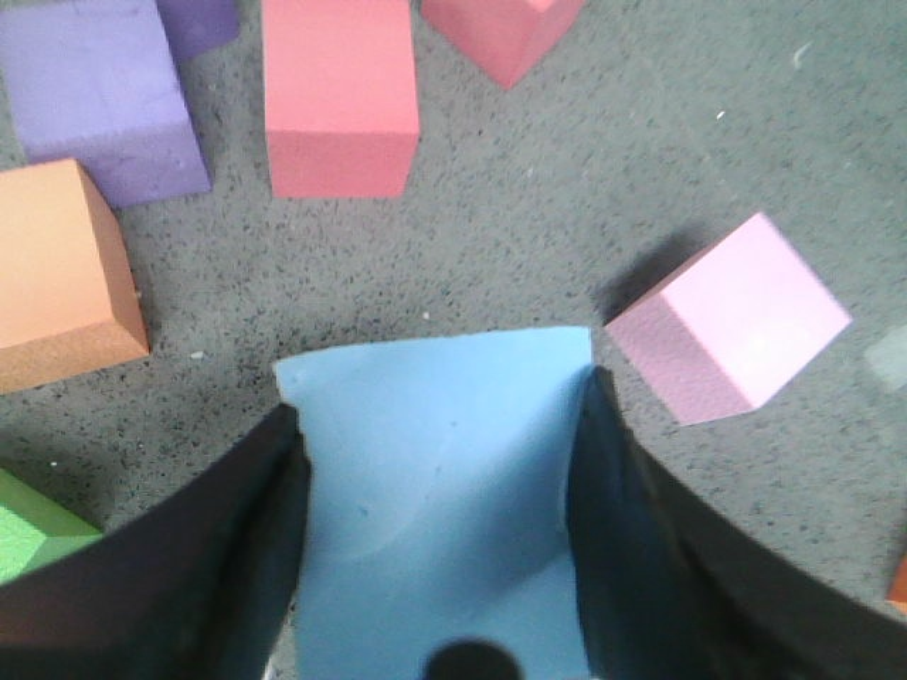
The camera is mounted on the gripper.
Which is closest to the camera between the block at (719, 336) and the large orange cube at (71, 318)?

The large orange cube

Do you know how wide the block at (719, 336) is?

8.3 cm

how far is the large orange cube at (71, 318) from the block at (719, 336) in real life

23.8 cm

